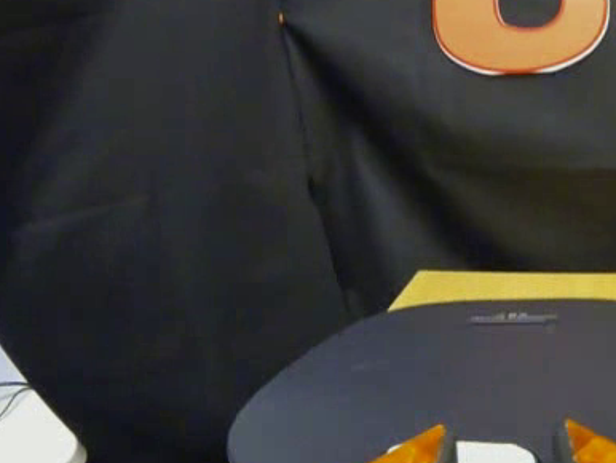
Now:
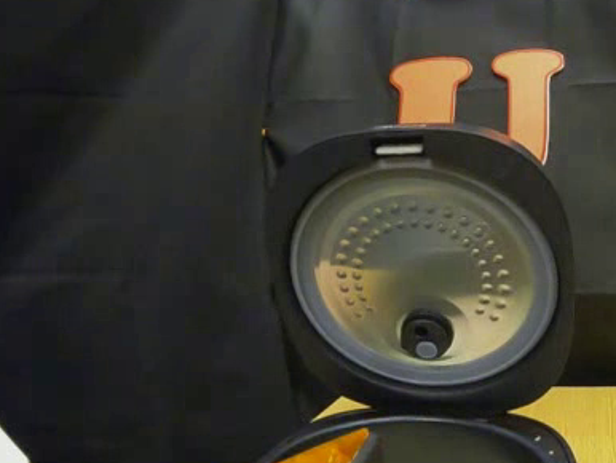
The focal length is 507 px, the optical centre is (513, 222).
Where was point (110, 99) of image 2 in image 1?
[105, 17]
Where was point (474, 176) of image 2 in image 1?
moved
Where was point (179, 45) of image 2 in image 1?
out of view
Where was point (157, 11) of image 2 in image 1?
out of view
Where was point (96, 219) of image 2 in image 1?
[109, 146]
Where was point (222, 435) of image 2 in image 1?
[275, 350]
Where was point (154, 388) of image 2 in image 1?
[197, 313]
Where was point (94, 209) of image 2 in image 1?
[106, 136]
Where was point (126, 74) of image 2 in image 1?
out of view
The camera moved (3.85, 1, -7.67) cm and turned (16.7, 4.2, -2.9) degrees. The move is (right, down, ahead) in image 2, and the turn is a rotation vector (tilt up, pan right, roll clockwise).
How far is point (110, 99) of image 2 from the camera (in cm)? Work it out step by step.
Match in image 1: (105, 17)
Lens distortion: too large to triangulate
Estimated depth ~ 62.0 cm
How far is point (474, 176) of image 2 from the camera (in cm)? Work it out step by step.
Match in image 1: it moved, so can't triangulate
Estimated depth ~ 29.5 cm
